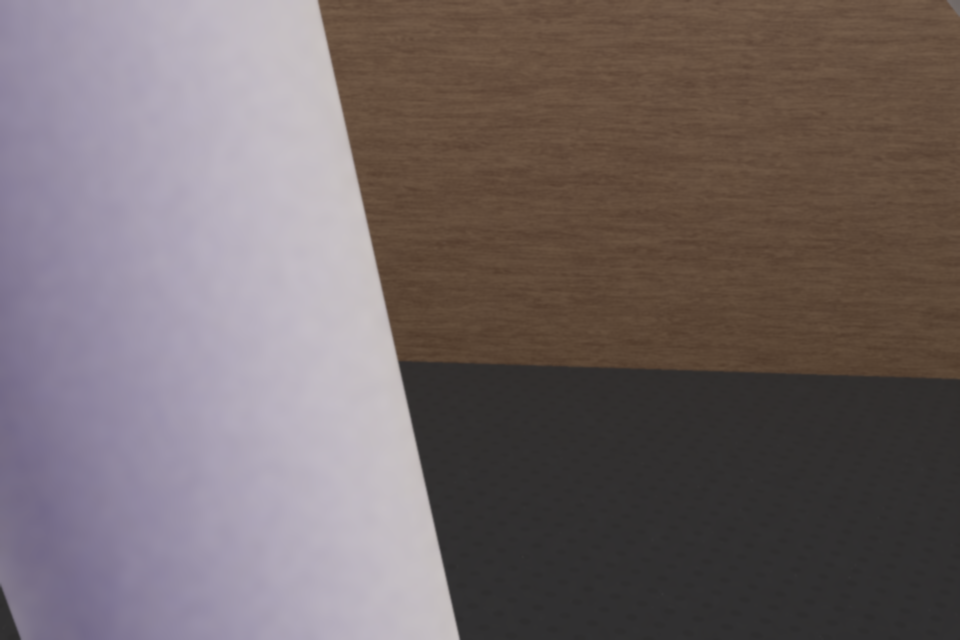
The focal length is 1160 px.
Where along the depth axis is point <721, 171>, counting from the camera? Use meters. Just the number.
3.19
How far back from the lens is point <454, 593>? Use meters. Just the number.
2.14
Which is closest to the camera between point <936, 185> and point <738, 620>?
point <738, 620>
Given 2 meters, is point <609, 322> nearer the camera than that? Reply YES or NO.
NO
